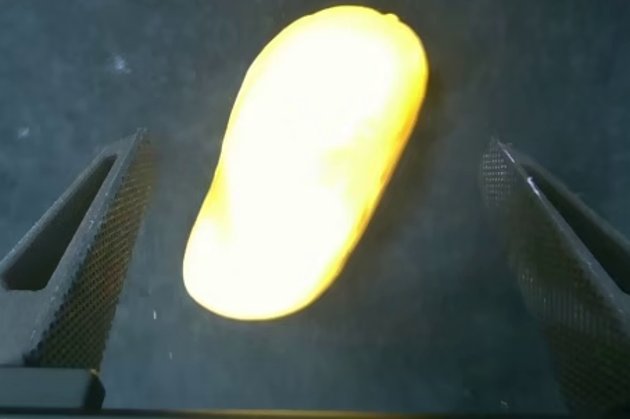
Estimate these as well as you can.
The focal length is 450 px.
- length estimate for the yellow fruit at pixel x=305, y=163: 11.0 cm.
